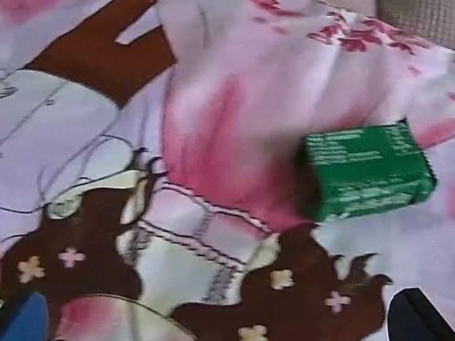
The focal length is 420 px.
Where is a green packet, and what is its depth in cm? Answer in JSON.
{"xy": [365, 179], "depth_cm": 20.5}
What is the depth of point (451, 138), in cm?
25.0
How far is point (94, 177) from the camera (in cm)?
21.2
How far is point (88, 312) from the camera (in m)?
0.181
